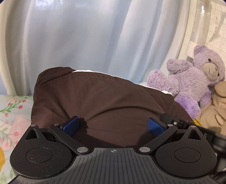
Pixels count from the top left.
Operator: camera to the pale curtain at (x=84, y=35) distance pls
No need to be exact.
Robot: Looks like 36 centimeters.
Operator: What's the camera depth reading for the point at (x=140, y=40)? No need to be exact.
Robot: About 42 centimeters from the camera.
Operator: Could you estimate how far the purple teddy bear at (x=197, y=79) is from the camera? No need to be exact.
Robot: It's roughly 34 centimeters from the lens.
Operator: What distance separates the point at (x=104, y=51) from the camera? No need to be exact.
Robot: It's about 42 centimeters away.
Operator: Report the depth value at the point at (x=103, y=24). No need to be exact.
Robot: 34 centimeters.
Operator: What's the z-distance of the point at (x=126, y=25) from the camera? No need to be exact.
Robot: It's 36 centimeters away.
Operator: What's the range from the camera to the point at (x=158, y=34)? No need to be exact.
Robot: I'd estimate 42 centimeters.
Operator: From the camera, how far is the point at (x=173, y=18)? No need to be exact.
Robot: Looks like 38 centimeters.
